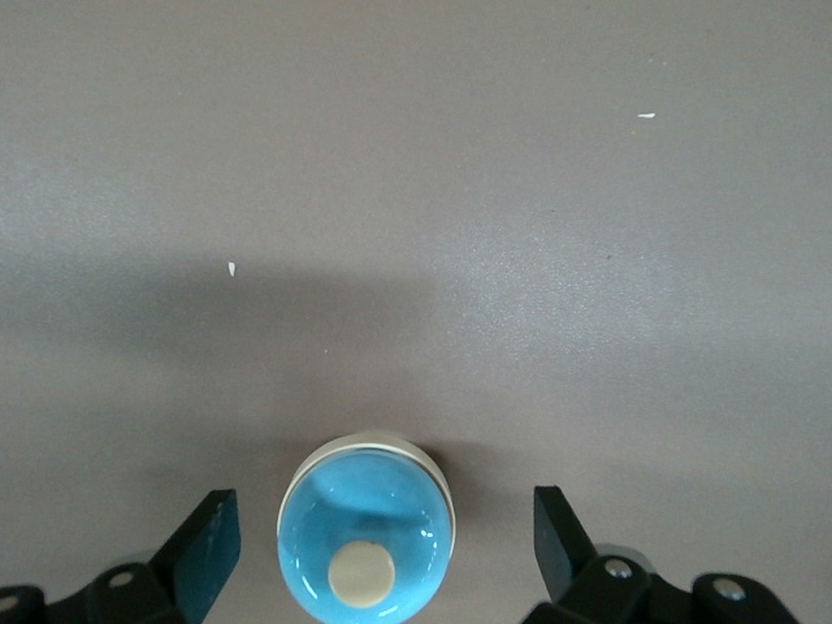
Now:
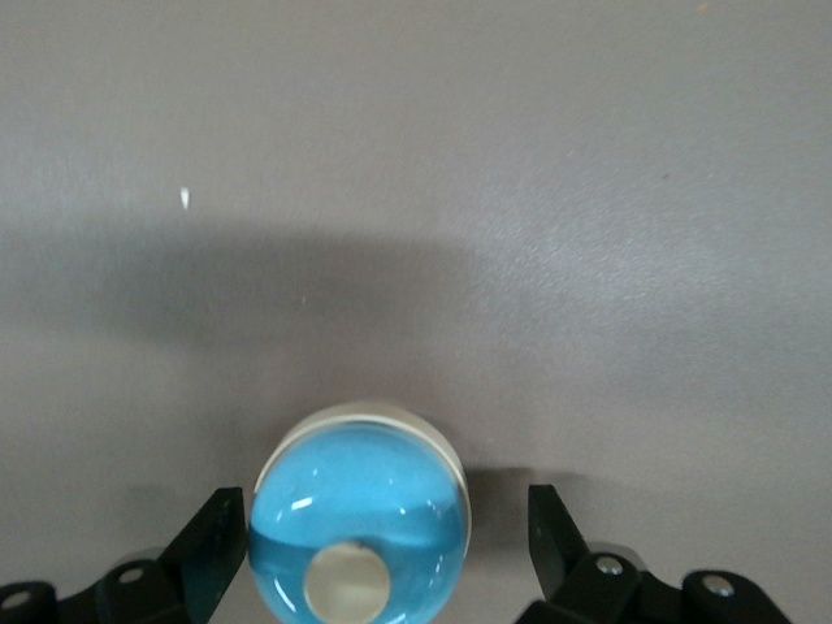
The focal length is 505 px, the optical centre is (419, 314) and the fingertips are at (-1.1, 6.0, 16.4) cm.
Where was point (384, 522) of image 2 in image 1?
[389, 525]
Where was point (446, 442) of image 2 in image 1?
[435, 464]
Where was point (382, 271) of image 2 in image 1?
[372, 304]
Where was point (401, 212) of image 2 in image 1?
[387, 254]
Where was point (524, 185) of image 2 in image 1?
[495, 239]
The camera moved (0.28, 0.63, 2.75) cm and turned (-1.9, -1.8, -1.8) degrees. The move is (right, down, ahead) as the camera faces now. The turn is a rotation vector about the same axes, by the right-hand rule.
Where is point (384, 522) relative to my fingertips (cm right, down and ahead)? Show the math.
In image 1: (389, 525)
Lens distortion: small
With the camera's turn undone = (389, 525) rotated by (1.9, 1.8, 1.8) degrees = (399, 505)
Parallax in y = 505 - 522 = -17 px
Pixels from centre = 505 - 314 = 191 px
Depth = (focal length * move down - pixels from centre * move ahead) / parallax = (505 * 0.63 - 191 * 2.75) / (-17) = (318.15 - 525.25) / (-17) = -207.1 / (-17) = 12.2 cm
Right of the camera = (x - centre x) * depth / focal length = (384 - 419) * 12.2 / 505 = -0.8 cm
Down from the camera = (y - centre y) * depth / focal length = (522 - 314) * 12.2 / 505 = 5.0 cm
Offset = (right, down, depth) - fingertips = (-0.8, 5.0, 12.2) - (-1.1, 6.0, 16.4) = (0.3, -1.0, -4.2) cm
Would closing now pinch that exact spot? maybe
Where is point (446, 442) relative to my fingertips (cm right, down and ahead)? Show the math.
In image 1: (435, 464)
Lens distortion: small
With the camera's turn undone = (435, 464) rotated by (1.9, 1.8, 1.8) degrees = (446, 447)
Parallax in y = 447 - 442 = 5 px, too small to triangulate
Estimated depth ≈ 15.1 cm
Right of the camera = (x - centre x) * depth / focal length = (446 - 419) * 15.1 / 505 = 0.8 cm
Down from the camera = (y - centre y) * depth / focal length = (442 - 314) * 15.1 / 505 = 3.8 cm
Offset = (right, down, depth) - fingertips = (0.8, 3.8, 15.1) - (-1.1, 6.0, 16.4) = (1.9, -2.2, -1.3) cm
Would closing now pinch that exact spot? no
